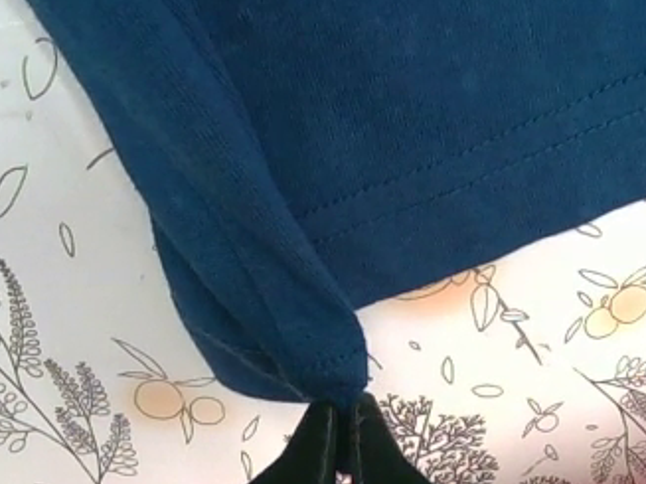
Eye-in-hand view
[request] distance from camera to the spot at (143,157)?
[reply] 13.7 centimetres.
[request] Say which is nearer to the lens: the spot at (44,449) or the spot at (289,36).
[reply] The spot at (289,36).
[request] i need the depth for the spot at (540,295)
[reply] 16.6 centimetres.
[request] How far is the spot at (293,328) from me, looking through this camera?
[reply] 14.2 centimetres.
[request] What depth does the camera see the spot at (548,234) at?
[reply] 15.6 centimetres.
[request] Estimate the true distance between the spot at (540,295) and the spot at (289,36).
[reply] 7.7 centimetres.
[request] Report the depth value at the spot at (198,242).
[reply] 14.1 centimetres.
